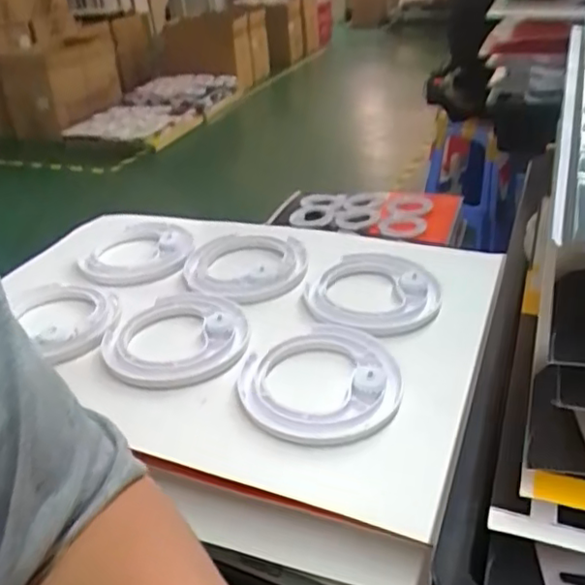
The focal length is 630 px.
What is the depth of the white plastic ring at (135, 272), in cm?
72.5
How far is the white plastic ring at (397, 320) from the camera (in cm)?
61.7
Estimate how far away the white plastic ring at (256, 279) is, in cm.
68.4
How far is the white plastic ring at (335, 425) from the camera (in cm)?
52.3
